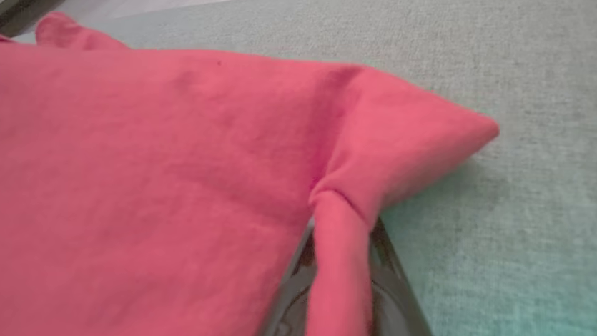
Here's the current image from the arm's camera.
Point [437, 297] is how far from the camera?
About 8.2 cm.
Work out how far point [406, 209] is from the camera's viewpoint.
About 10.1 cm.
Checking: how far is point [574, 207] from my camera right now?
About 8.5 cm.
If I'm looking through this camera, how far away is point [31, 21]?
About 179.5 cm.
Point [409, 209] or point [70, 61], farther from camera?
Point [70, 61].
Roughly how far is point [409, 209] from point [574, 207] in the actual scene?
About 4.4 cm.
